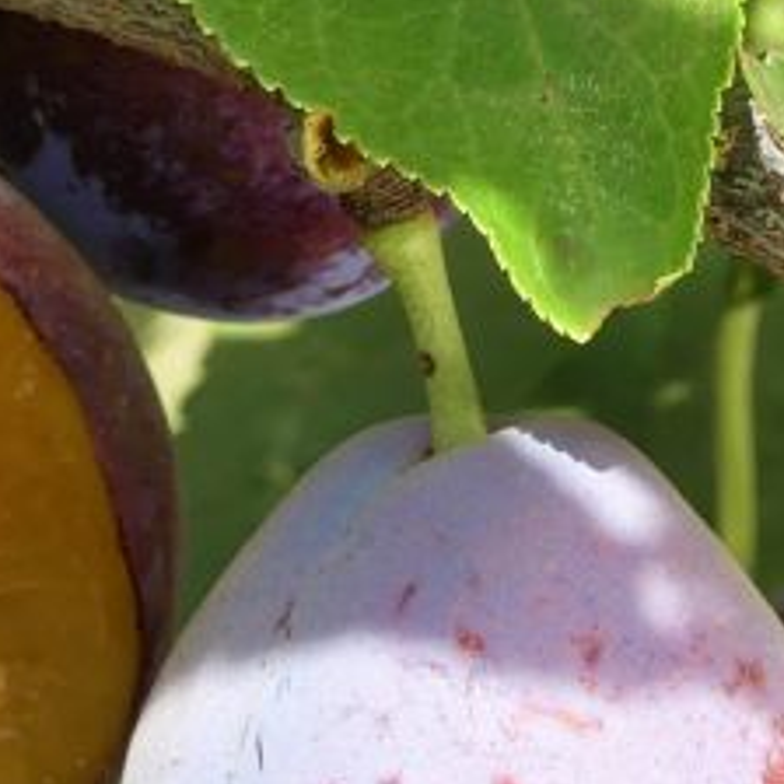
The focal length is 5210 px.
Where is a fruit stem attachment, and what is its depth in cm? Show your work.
Pixel: (407, 271)
Edge pixels: (327, 113), (481, 435)
Apparent size = √((481 - 327)² + (435 - 113)²) = 357 px
Actual size ≈ 1.8 cm
Distance from the camera = focal length × actual size / apparent size = 5210 × 1.8 / 357 = 26.3 cm
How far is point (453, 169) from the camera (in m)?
0.25
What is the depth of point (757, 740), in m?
0.26
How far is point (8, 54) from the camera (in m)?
0.29
